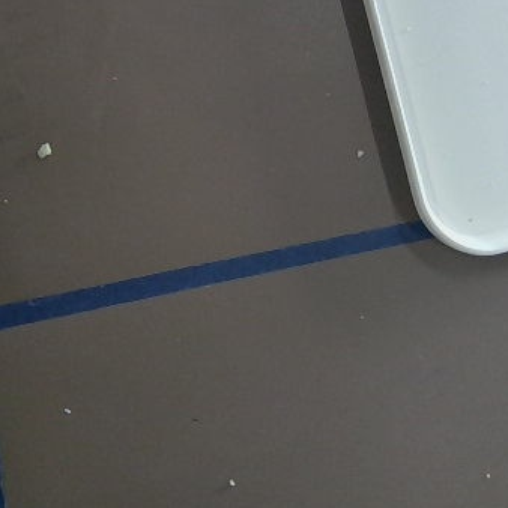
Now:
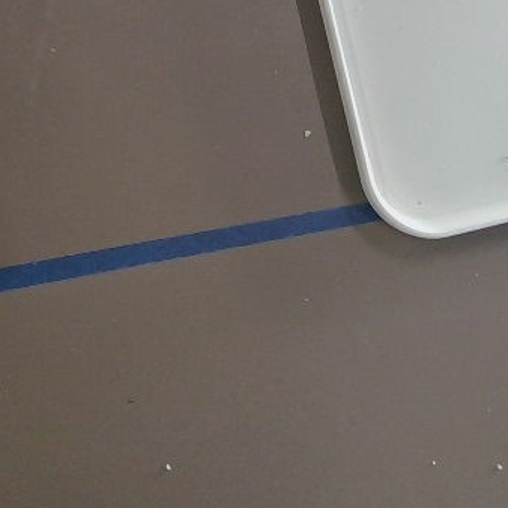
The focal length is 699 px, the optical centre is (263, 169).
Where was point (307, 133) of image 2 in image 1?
[359, 153]
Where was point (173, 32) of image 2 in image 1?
[228, 58]
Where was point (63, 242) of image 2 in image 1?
[129, 266]
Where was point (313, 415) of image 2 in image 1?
[371, 431]
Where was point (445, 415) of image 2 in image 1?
[499, 429]
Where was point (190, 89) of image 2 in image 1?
[245, 113]
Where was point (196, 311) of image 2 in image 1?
[256, 331]
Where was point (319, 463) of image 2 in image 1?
[378, 478]
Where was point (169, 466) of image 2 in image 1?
[232, 482]
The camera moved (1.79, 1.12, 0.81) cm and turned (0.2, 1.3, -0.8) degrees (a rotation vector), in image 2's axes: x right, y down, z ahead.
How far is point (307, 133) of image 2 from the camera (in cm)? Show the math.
In image 1: (359, 153)
Lens distortion: small
With the camera's turn undone = (359, 153) rotated by (-0.2, -1.3, 0.8) degrees = (343, 157)
Disparity in x = 343 - 307 = 36 px
Pixels from centre = 343 - 263 = 80 px
Depth = (focal length * move right - pixels from centre * move ahead) / disparity = (699 * 1.79 - 80 * 0.81) / 36 = (1251.21 - 64.8) / 36 = 1186.41 / 36 = 33.0 cm
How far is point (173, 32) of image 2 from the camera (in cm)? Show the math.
In image 1: (228, 58)
Lens distortion: small
With the camera's turn undone = (228, 58) rotated by (-0.2, -1.3, 0.8) degrees = (214, 60)
Disparity in x = 214 - 173 = 41 px
Pixels from centre = 214 - 263 = -49 px
Depth = (focal length * move right - pixels from centre * move ahead) / disparity = (699 * 1.79 - (-49) * 0.81) / 41 = (1251.21 - (-39.69)) / 41 = 1290.9 / 41 = 31.5 cm
